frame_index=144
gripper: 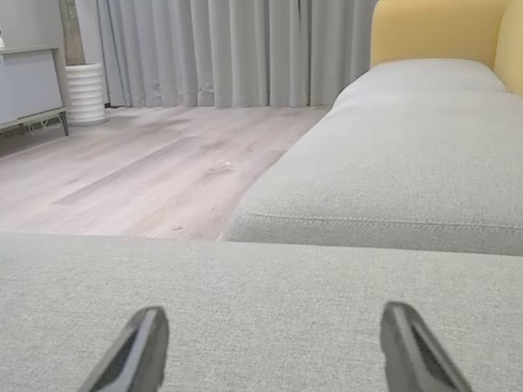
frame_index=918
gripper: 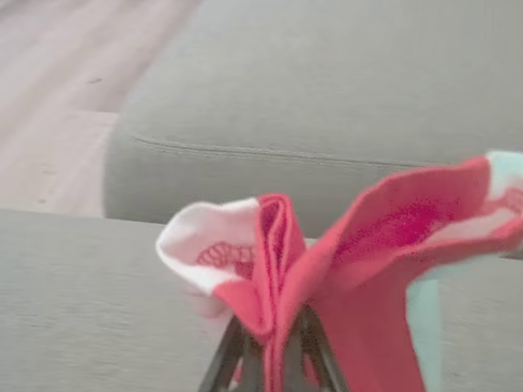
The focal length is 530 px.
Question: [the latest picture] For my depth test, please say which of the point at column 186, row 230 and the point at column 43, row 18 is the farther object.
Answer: the point at column 43, row 18

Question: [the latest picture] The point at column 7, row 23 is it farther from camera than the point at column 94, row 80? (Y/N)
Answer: Y

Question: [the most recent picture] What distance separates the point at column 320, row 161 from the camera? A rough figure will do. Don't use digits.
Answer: four hundred eighty-four millimetres

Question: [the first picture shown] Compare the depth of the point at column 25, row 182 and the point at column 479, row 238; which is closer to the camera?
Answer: the point at column 479, row 238

